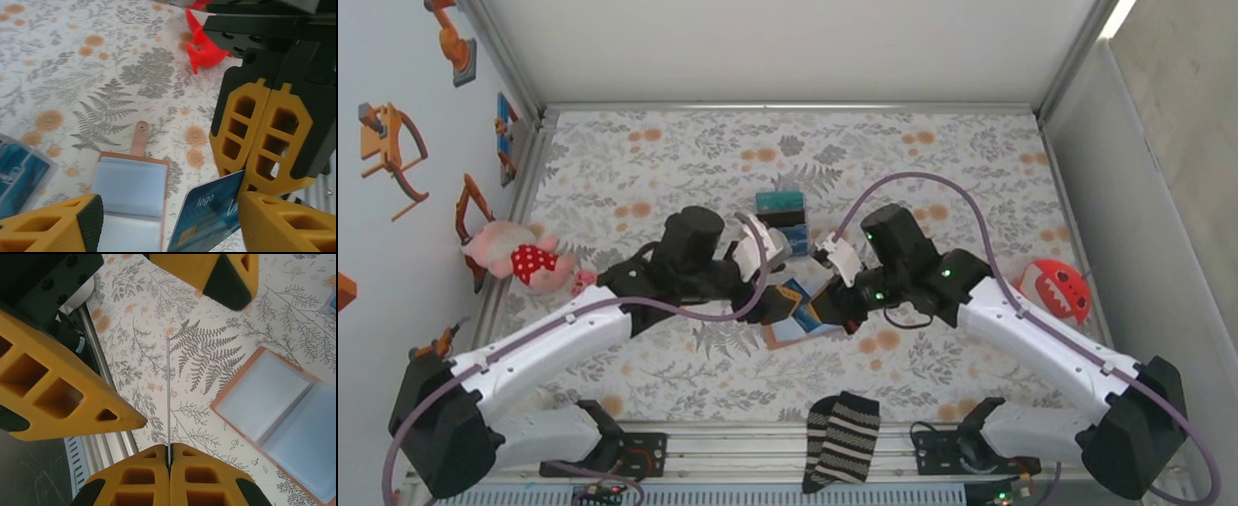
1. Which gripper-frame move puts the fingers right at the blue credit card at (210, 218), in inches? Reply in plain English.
0.8 in to the right, 0.5 in down and 0.1 in forward to get there.
